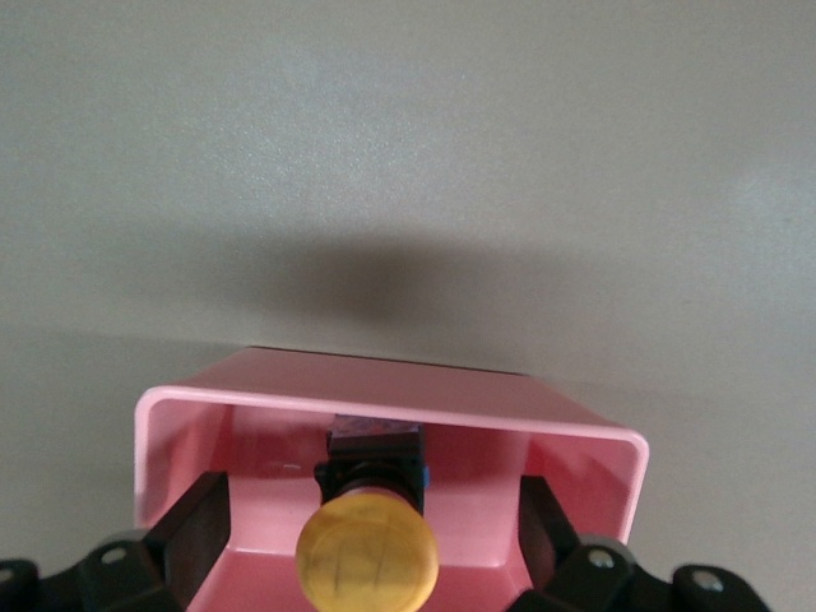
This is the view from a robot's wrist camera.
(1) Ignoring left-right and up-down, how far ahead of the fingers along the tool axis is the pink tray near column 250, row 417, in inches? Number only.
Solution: 1.6
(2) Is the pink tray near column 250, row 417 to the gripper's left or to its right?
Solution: left
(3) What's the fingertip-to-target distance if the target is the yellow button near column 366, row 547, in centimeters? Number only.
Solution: 3.7
